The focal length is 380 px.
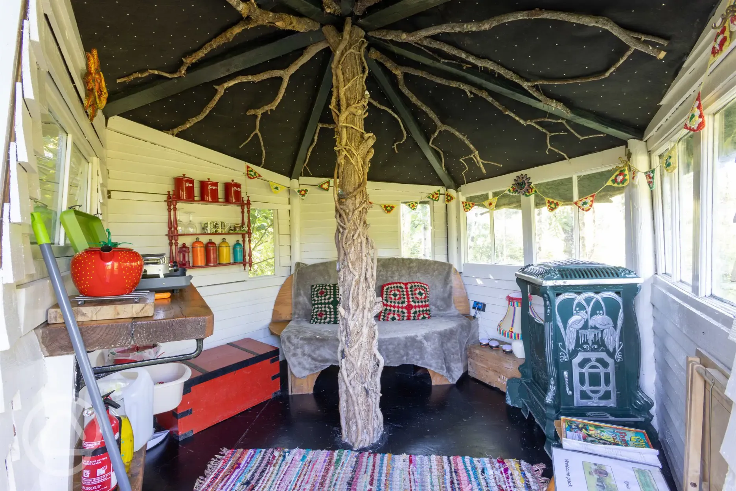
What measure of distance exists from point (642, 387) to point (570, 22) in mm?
2392

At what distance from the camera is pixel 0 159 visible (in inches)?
29.6

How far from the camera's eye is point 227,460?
2.44 m

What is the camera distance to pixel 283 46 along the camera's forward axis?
2559 millimetres

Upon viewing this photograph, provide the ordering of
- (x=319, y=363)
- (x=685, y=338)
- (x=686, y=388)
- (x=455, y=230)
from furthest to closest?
(x=455, y=230)
(x=319, y=363)
(x=685, y=338)
(x=686, y=388)

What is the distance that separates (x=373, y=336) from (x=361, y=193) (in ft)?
3.34

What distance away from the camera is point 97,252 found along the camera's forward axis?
1.02 m

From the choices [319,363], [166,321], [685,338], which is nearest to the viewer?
[166,321]

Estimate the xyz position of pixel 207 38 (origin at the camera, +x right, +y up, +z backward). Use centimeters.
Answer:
(-94, 122, -221)

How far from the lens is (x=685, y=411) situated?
6.35ft

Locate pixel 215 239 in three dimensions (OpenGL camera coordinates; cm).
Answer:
(-147, 6, -361)

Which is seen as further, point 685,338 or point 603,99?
point 603,99

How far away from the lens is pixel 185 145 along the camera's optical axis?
10.8 feet

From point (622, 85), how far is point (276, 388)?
3480 mm

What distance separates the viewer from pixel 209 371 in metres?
2.85

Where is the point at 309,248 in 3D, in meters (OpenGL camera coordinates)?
(-0.72, -0.03, -4.61)

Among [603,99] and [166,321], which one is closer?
[166,321]

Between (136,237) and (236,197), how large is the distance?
957mm

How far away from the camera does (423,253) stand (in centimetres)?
509

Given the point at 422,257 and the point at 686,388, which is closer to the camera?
the point at 686,388

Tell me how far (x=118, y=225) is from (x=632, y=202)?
386cm

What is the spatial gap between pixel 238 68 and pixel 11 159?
2063mm

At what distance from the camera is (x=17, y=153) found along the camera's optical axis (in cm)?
81
